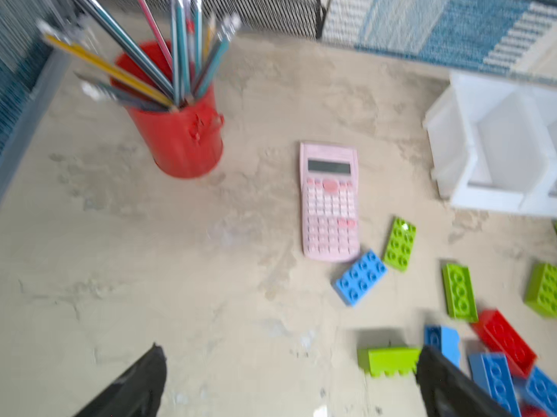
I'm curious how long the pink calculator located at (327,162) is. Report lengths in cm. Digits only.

15.3

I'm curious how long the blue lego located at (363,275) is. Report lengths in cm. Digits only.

6.6

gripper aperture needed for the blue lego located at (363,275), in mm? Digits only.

32

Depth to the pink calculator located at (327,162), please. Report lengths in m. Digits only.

0.360

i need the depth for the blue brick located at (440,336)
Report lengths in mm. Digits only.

293

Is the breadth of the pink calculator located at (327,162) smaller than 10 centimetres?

Yep

